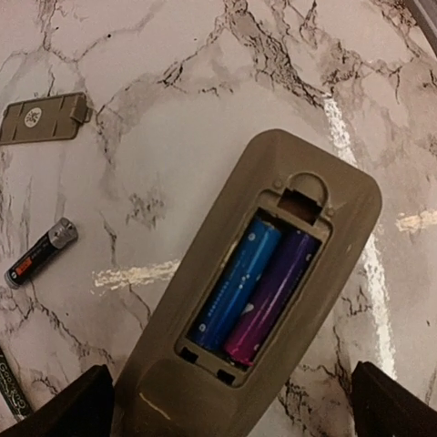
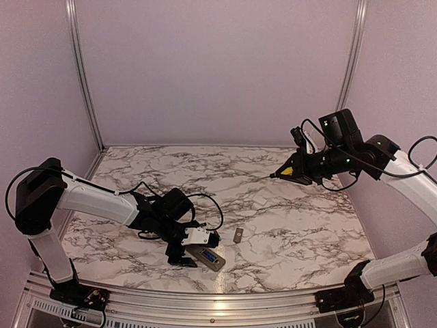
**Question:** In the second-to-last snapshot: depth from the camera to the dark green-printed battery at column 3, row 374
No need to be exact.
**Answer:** 4 in

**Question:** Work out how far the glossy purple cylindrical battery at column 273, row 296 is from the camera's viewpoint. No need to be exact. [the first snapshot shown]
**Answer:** 3 in

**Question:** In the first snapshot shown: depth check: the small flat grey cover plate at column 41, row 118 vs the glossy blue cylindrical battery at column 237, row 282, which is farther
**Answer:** the small flat grey cover plate

